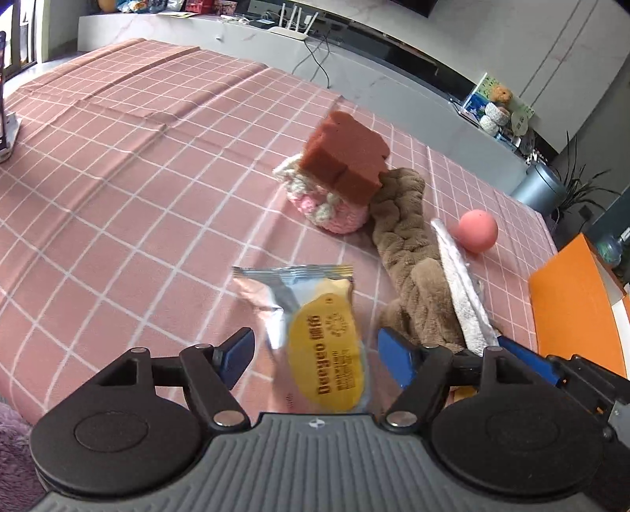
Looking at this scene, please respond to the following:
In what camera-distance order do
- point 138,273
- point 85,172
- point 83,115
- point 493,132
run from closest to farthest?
point 138,273 < point 85,172 < point 83,115 < point 493,132

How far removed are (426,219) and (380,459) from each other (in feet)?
1.081

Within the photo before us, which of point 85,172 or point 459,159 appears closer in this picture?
point 85,172

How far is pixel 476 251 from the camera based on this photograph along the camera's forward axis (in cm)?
32.6

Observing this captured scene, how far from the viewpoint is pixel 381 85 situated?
1.200 m

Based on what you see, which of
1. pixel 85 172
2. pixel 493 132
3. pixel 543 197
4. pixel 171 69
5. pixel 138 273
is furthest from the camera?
pixel 493 132

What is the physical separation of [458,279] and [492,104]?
1.560 m

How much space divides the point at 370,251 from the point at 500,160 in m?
1.471

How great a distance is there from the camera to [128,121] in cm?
27.7

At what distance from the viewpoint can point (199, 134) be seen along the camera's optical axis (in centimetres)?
29.9

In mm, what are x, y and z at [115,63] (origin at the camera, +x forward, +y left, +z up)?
(369, 390, 385)

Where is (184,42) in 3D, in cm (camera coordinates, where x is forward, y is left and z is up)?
(118.5, 74.2, 123.2)

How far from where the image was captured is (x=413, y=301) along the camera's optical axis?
21.2 centimetres

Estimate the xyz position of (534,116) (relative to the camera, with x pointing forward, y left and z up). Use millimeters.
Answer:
(1203, -1277, 847)

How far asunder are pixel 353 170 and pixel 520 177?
1.606 meters

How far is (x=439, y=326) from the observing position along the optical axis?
19.2cm

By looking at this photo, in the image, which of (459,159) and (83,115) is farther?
(459,159)

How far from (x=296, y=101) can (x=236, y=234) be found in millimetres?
303

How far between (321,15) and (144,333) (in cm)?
169.1

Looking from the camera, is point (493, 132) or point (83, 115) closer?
point (83, 115)

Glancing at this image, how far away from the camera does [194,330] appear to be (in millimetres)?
179

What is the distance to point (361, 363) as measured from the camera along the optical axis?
0.478 ft

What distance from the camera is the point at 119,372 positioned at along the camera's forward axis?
0.226 feet
